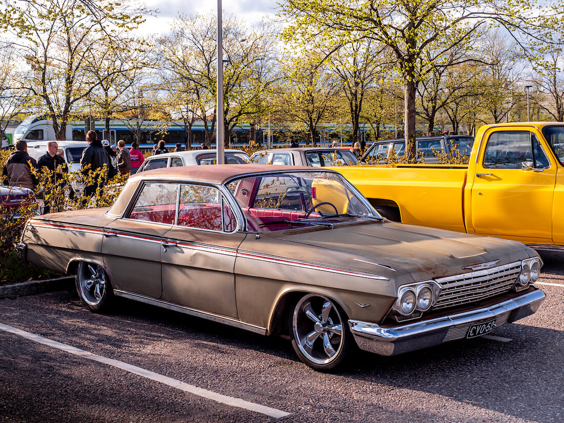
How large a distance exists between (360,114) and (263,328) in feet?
172

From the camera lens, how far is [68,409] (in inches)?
155

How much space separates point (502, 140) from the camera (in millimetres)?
8141

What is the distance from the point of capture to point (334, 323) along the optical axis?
4.45 metres

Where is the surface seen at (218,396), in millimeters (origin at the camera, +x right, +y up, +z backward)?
(-417, -1217, -4117)

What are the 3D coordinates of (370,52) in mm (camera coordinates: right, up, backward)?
(3175, 5705, -22422)

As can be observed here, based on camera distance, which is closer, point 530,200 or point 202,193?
point 202,193

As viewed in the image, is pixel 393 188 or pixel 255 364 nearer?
pixel 255 364

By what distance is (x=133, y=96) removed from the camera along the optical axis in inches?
1705

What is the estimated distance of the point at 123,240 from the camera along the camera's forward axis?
5812 millimetres

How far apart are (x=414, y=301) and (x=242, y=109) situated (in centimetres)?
3996

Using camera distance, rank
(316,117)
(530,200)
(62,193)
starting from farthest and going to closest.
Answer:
(316,117) > (62,193) > (530,200)

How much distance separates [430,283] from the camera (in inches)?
165

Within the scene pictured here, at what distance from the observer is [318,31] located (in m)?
19.2

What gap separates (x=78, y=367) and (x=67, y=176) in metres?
4.87

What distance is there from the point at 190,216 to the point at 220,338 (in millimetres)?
1103

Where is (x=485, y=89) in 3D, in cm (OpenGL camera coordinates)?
(1538, 921, -4712)

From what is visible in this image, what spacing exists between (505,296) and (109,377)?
9.97 ft

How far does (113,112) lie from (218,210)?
35.3 meters

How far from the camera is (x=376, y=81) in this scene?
4316 centimetres

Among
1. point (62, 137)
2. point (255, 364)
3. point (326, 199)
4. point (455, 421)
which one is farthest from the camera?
point (62, 137)

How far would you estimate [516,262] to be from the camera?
4867 mm

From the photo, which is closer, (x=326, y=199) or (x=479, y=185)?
(x=326, y=199)
